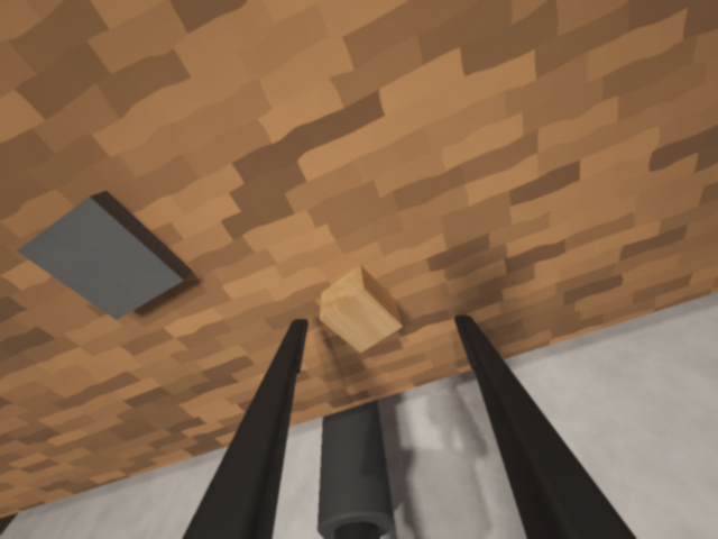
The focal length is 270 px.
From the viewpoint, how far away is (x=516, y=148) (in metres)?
0.12

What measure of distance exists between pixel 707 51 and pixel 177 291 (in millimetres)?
265

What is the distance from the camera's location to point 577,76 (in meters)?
0.11

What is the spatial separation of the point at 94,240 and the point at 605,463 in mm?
597

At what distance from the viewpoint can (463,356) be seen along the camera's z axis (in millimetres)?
194

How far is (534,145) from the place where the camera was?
12.2 cm

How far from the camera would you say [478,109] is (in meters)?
0.11

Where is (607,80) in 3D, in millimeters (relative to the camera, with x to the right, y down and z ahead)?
(103, -79, 111)

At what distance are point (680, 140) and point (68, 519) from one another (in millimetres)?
1207

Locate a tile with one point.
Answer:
(107,256)

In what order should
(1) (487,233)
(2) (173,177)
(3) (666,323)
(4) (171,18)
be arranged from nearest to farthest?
(4) (171,18) < (2) (173,177) < (1) (487,233) < (3) (666,323)

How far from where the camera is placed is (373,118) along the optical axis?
112 millimetres

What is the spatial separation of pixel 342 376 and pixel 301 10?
0.651 feet

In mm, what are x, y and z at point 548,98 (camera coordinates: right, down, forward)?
(80, -72, 113)

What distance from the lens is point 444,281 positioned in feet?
0.52

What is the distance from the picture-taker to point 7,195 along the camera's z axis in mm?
118

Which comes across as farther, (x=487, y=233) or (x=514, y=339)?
(x=514, y=339)

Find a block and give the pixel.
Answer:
(359,310)

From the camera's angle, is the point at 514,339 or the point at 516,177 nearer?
the point at 516,177
